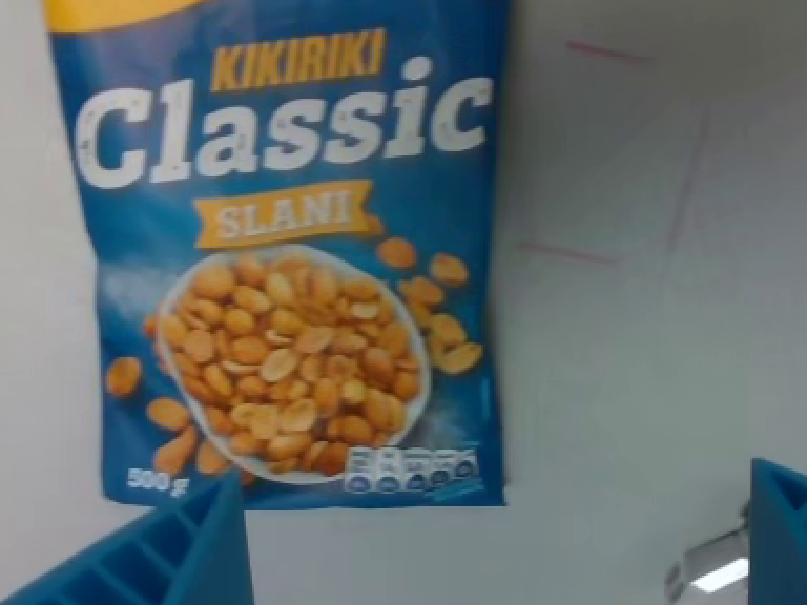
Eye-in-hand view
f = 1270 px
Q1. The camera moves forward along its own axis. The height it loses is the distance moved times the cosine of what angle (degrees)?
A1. 17°

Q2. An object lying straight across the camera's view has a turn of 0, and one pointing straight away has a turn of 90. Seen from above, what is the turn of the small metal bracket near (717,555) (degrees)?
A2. 37°

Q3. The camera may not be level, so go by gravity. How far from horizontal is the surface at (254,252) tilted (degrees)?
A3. 9°

